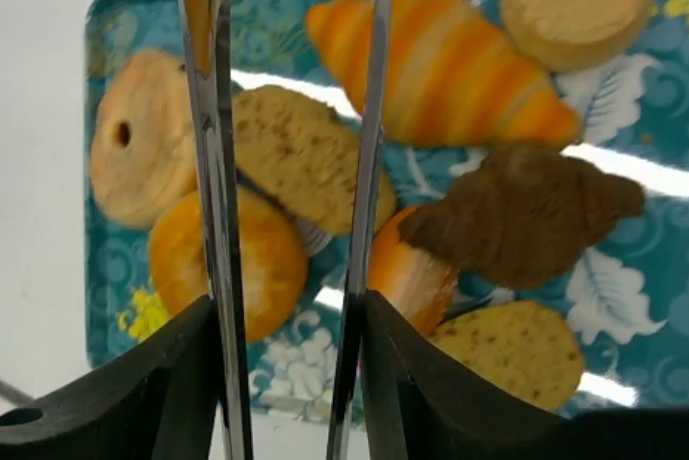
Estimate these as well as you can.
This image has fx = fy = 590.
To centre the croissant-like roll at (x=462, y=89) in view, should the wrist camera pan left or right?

right

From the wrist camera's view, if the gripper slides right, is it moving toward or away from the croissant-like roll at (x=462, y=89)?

toward

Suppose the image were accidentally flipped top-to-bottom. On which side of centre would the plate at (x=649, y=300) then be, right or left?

right

